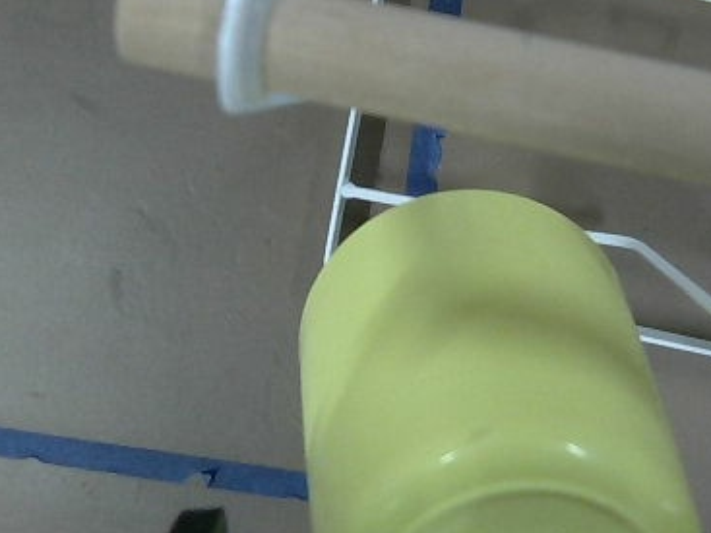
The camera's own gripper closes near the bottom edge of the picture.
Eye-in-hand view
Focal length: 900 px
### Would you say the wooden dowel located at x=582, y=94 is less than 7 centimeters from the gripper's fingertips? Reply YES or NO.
NO

